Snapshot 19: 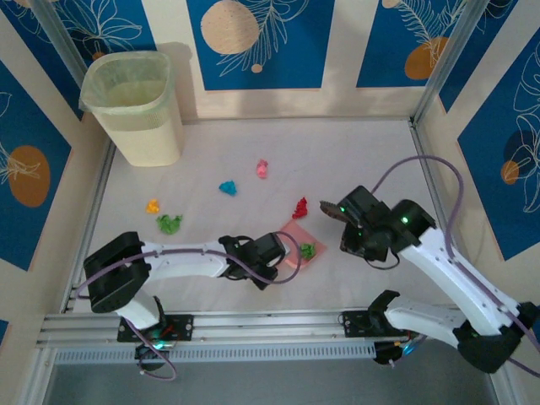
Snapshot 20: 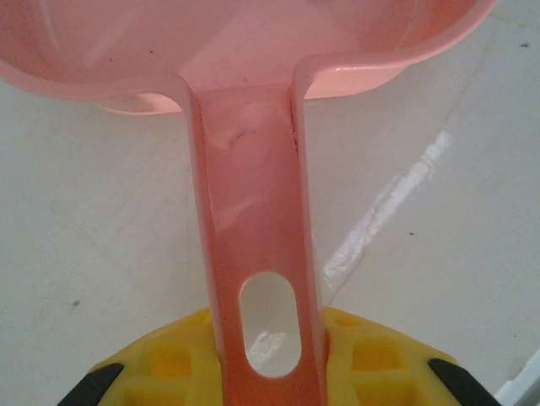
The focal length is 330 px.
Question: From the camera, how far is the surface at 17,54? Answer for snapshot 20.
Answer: approximately 0.088 m

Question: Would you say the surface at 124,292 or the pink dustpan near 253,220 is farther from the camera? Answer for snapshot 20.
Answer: the surface at 124,292

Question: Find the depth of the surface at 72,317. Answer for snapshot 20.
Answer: approximately 0.112 m

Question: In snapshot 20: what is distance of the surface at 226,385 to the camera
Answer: approximately 0.070 m

